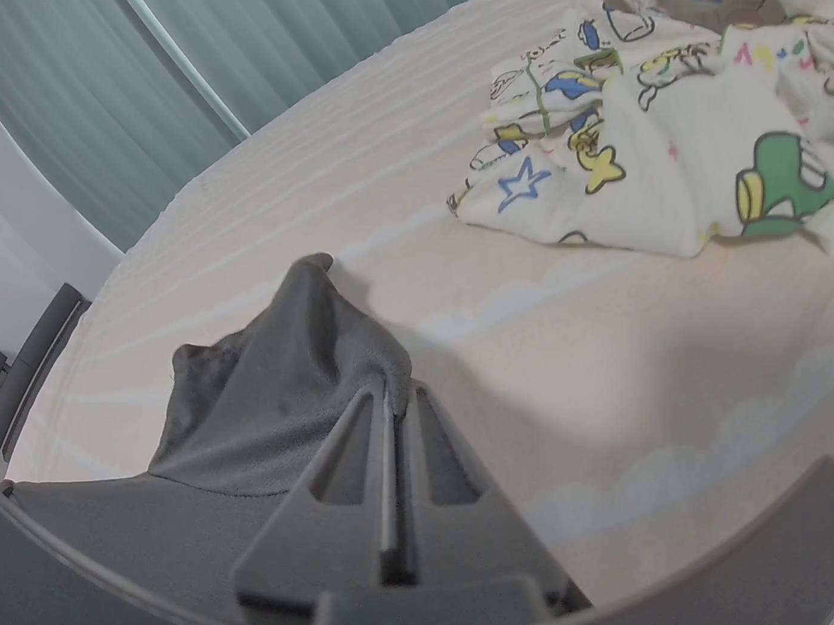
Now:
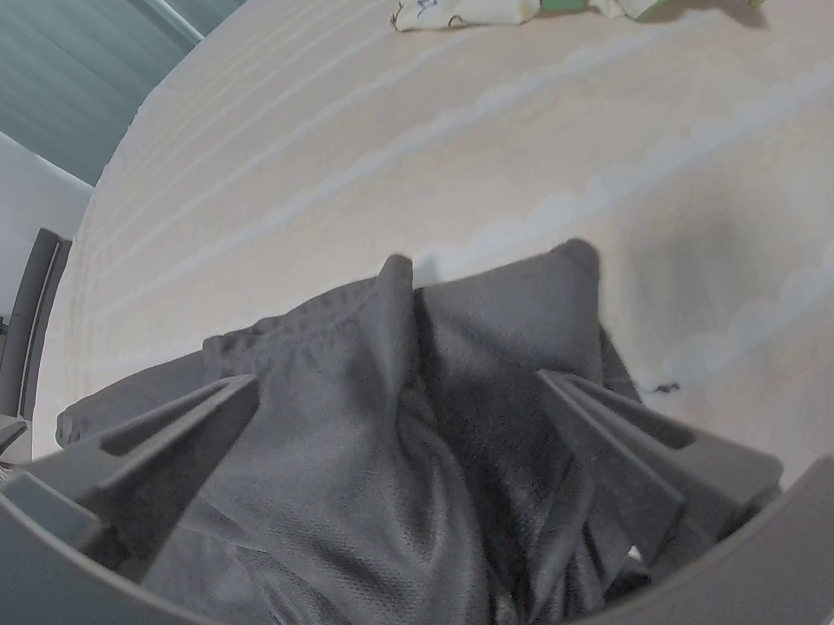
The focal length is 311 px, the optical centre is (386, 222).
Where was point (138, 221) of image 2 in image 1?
[119, 361]
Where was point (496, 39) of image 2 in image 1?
[653, 293]
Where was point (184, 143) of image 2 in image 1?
[182, 280]
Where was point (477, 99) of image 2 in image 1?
[619, 466]
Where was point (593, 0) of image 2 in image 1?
[813, 223]
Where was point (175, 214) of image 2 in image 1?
[144, 391]
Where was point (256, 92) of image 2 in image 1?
[260, 250]
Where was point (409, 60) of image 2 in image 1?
[479, 301]
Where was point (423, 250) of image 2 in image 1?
out of view
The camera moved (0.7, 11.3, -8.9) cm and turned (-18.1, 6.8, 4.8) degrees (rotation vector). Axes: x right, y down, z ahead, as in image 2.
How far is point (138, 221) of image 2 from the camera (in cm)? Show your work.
Match in image 1: (119, 361)
Lens distortion: too large to triangulate
Depth ≈ 39.6 cm
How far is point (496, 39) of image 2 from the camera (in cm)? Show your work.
Match in image 1: (653, 293)
Lens distortion: too large to triangulate
Depth ≈ 18.7 cm
